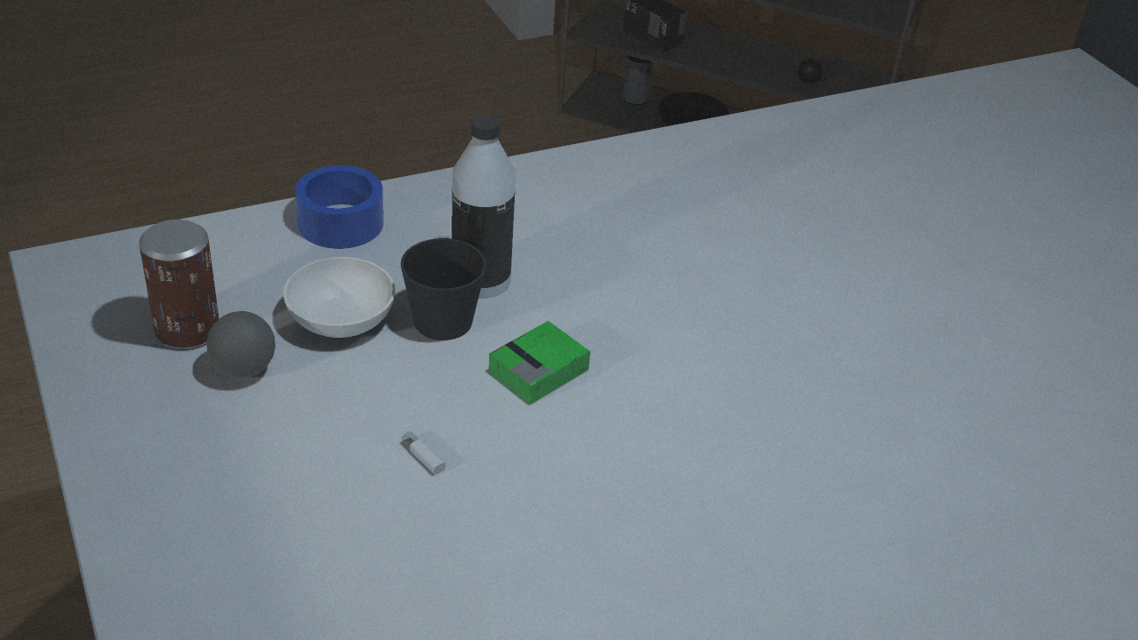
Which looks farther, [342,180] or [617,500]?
[342,180]

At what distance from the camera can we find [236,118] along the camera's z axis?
3.102 meters

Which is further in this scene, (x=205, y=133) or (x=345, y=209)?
(x=205, y=133)

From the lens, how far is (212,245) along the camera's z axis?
4.929ft

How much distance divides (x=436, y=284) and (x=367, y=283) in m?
0.076

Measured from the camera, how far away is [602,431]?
1.314m

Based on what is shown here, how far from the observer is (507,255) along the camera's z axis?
1443 millimetres

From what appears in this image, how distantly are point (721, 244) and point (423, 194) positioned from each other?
364 mm

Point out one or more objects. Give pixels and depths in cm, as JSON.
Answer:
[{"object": "cup", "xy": [443, 272], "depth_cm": 142.8}, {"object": "plug", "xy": [423, 452], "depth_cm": 126.0}]

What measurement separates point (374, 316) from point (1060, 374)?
2.406ft

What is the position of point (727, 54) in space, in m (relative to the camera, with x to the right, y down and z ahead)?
(0.366, -0.612, 3.062)

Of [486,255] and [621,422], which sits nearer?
[621,422]

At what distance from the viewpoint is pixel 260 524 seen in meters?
1.194

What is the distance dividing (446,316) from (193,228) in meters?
0.268

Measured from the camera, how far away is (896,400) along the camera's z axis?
137.8 cm

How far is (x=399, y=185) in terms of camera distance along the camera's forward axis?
1619 mm

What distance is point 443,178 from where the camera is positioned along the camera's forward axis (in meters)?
1.637

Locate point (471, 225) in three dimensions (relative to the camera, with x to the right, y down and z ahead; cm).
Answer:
(-10.3, -10.0, 140.0)
